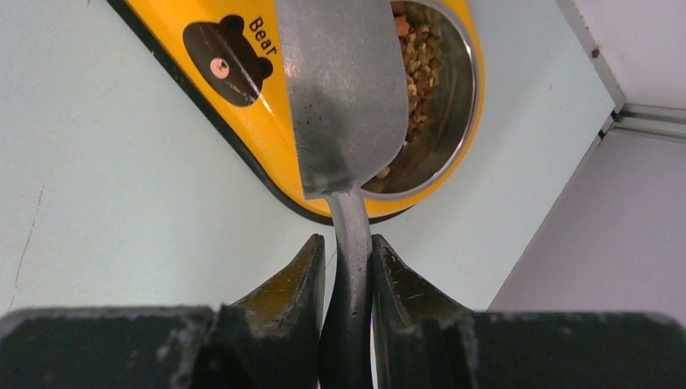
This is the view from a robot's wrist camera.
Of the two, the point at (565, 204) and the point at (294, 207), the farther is the point at (565, 204).
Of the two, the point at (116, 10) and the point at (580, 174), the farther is the point at (580, 174).
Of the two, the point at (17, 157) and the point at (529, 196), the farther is the point at (529, 196).
